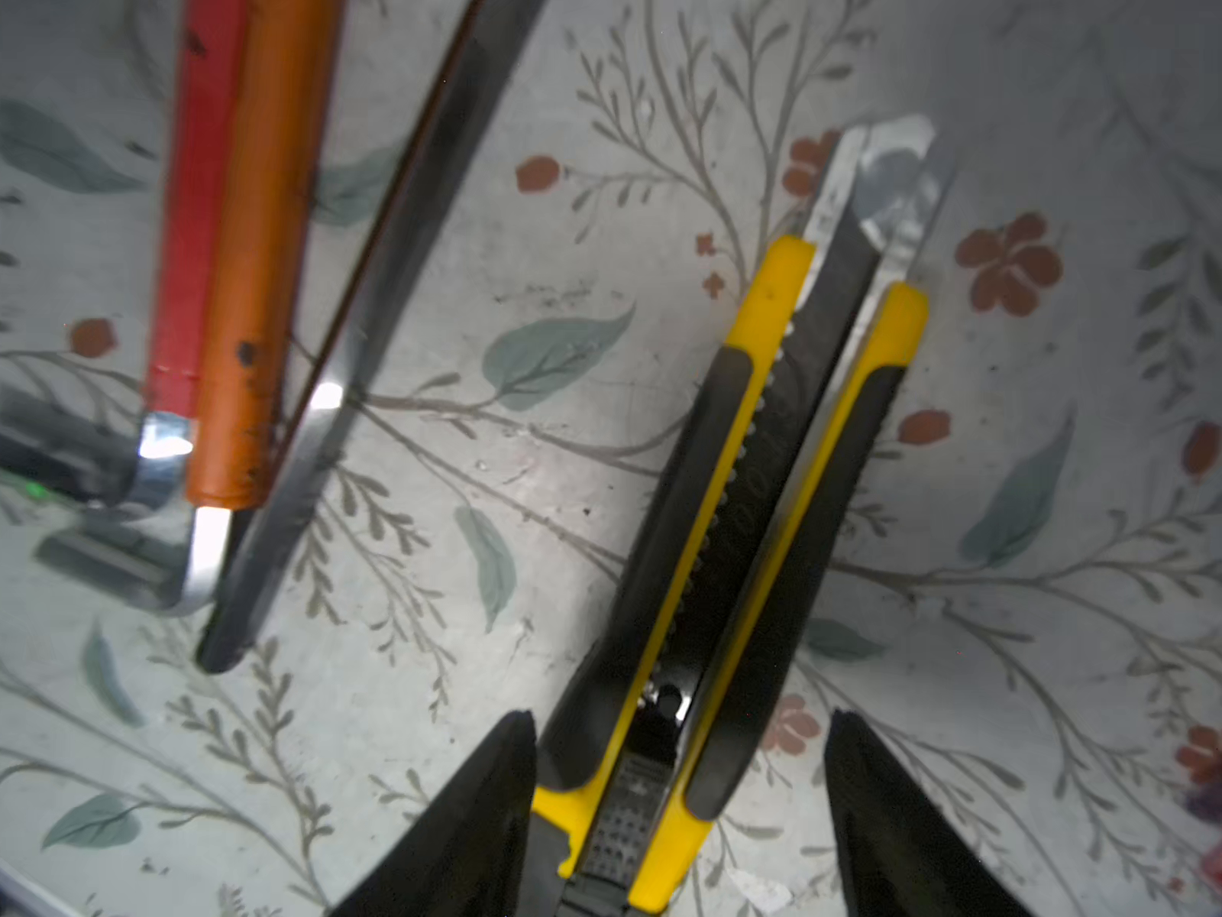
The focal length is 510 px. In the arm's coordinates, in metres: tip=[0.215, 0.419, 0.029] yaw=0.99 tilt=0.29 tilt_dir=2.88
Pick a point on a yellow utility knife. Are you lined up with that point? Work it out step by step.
Yellow utility knife: at (770, 476)
Where the gripper would land: (679, 736)
Offset right in the picture ≈ 0.016 m
Offset up in the picture ≈ 0.045 m
Picture right, in the arm's axes = (cos(yaw), sin(yaw)) = (cos(0.99), sin(0.99)) = (0.549, 0.836)
Picture up, in the arm's axes = (-sin(yaw), cos(yaw)) = (-0.836, 0.549)
Move = offset right × picture right + offset up × picture up = 0.016 × (0.549, 0.836) + 0.045 × (-0.836, 0.549) = (-0.029, 0.038) m
Goal = tip + move = (0.215, 0.419) + (-0.029, 0.038) = (0.186, 0.457) m
Distance to move = √((-0.029)² + 0.038²) = 0.048 m
Lined up (within 0.02 m)? 0.048 ≥ 0.02, so no
